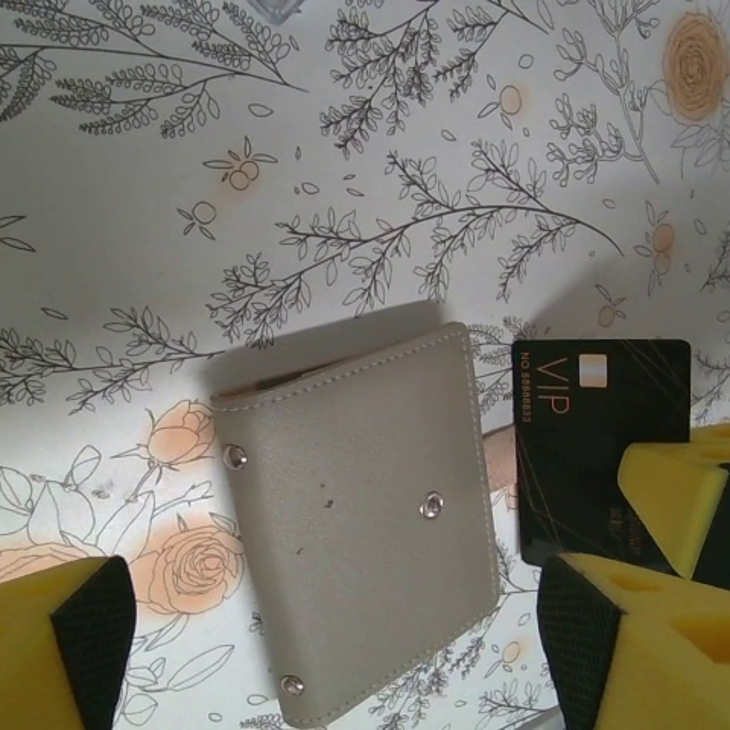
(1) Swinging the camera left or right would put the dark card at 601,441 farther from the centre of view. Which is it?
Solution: left
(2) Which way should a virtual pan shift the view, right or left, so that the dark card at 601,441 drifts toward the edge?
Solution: left
